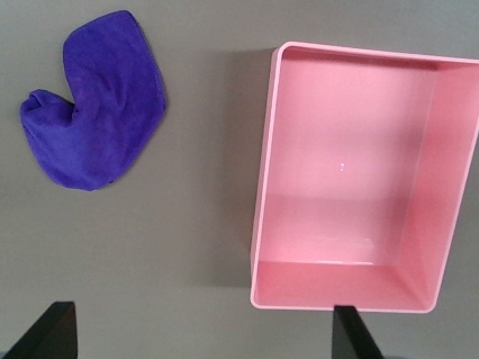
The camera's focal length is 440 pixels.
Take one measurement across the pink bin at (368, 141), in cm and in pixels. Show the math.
True size ≈ 24.5 cm
Opposite edges: (259, 172), (462, 193)
Size in pixels = sqrt((462 - 259)^2 + (193 - 172)^2) = 204 px
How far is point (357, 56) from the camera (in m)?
0.556
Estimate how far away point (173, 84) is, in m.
0.553
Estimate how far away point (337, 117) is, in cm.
57.7
